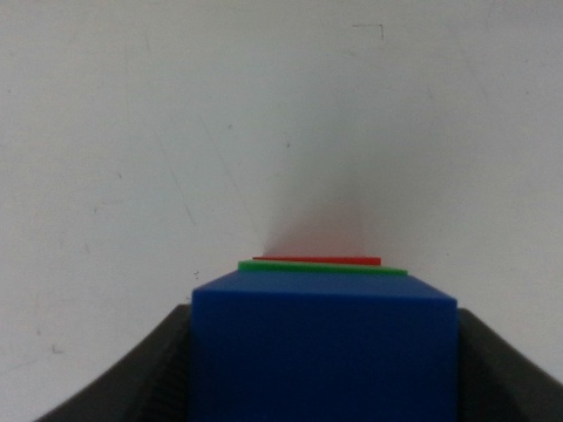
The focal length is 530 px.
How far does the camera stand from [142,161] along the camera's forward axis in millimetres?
258

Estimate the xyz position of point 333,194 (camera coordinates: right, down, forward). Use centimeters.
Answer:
(2.5, -0.8, 25.8)

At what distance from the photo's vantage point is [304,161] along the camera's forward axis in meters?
0.260

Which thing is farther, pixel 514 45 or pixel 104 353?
pixel 514 45

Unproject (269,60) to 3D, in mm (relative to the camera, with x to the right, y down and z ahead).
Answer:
(-6, -76, 267)

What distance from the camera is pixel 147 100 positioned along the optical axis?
26.2 centimetres

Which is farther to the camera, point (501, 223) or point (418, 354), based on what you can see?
point (501, 223)

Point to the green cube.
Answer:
(323,270)

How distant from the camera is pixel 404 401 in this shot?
0.347 ft

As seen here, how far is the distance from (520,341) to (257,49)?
19.0 cm

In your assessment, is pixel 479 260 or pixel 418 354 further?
pixel 479 260

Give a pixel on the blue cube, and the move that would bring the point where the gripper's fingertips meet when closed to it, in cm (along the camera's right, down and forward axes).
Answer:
(323,353), offset (0.1, -0.4, -1.2)

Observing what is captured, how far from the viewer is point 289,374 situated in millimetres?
106

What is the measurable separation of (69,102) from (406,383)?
0.219 m

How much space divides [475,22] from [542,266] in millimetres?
126

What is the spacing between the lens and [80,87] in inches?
10.31

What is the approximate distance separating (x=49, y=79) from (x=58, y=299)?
0.353 feet

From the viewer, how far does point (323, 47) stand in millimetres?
268

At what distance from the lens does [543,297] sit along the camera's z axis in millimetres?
254
